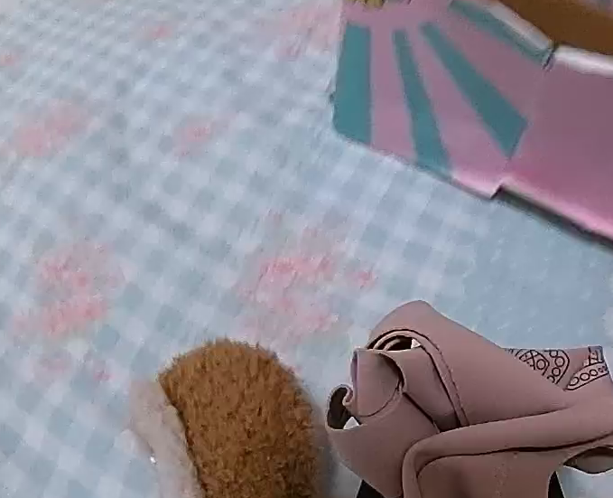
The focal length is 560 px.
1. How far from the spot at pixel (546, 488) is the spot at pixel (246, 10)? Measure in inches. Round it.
Roughly 12 in in a straight line.
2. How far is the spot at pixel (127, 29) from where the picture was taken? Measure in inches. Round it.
12 in or so.
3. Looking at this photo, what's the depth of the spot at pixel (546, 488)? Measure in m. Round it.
Roughly 0.08 m.
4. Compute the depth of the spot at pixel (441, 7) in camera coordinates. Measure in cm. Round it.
It's 17 cm away.
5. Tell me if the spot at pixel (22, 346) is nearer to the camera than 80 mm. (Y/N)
N.
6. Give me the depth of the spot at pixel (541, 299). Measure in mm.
I'd say 189 mm.
